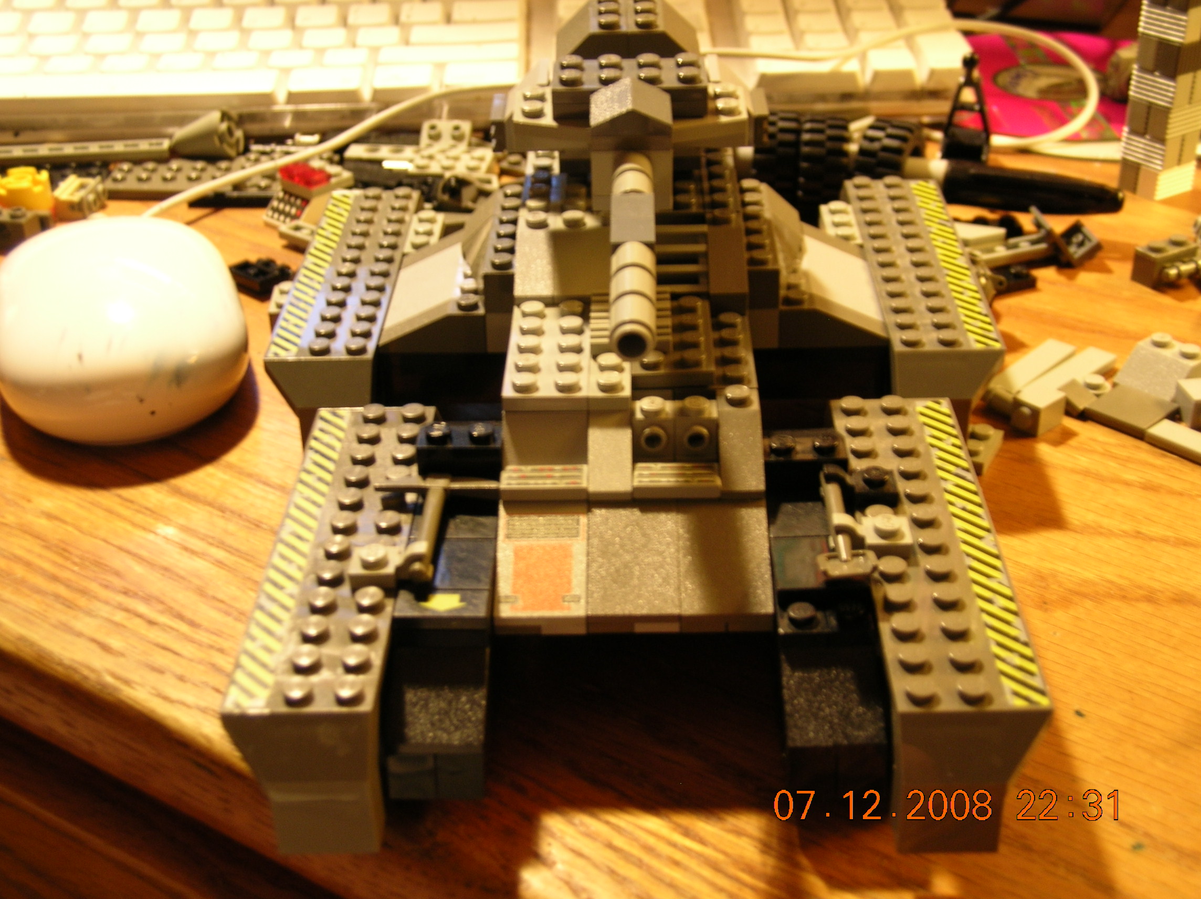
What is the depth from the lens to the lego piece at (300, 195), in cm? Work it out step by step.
Edges: (263, 220), (346, 169)
True size across the line of sight ~ 3.0 cm
Apparent size = sqrt((346 - 263)**2 + (220 - 169)**2) = 97 px
Focal length ~ 1800 px
Depth = focal length * true size / apparent size = 1800 * 3.0 / 97 = 55.7 cm
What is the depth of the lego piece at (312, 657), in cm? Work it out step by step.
Edges: (340, 407), (293, 854)
True size across the line of sight ~ 8.1 cm
Apparent size = sqrt((340 - 293)**2 + (854 - 407)**2) = 449 px
Depth = focal length * true size / apparent size = 1800 * 8.1 / 449 = 32.5 cm
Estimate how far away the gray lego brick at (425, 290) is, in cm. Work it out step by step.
Edges: (456, 241), (456, 352)
True size across the line of sight ~ 2.5 cm
Apparent size = 352 - 241 = 111 px
Depth = focal length * true size / apparent size = 1800 * 2.5 / 111 = 40.5 cm
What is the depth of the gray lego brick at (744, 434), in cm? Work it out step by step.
Edges: (736, 384), (743, 497)
True size across the line of sight ~ 2.1 cm
Apparent size = sqrt((743 - 736)**2 + (497 - 384)**2) = 113 px
Depth = focal length * true size / apparent size = 1800 * 2.1 / 113 = 33.5 cm
